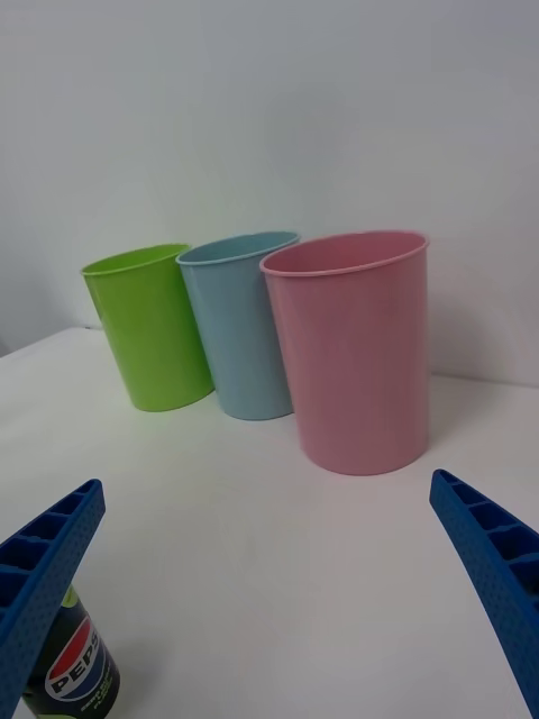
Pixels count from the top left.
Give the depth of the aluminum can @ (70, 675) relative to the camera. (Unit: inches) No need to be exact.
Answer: ~11 inches
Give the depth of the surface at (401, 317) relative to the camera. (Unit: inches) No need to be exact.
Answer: ~15 inches
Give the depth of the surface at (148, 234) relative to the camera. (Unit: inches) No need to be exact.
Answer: ~34 inches
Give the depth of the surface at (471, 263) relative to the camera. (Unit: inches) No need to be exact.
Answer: ~21 inches
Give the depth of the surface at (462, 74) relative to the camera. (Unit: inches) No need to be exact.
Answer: ~18 inches
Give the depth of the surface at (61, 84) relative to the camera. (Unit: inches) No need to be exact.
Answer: ~32 inches
